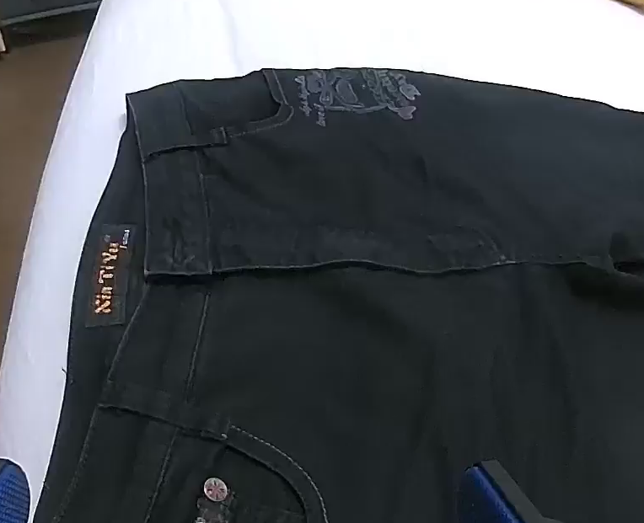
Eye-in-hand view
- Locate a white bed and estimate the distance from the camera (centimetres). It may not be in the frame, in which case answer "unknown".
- 259,18, 49.9 cm
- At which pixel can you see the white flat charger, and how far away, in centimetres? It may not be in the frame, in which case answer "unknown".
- unknown
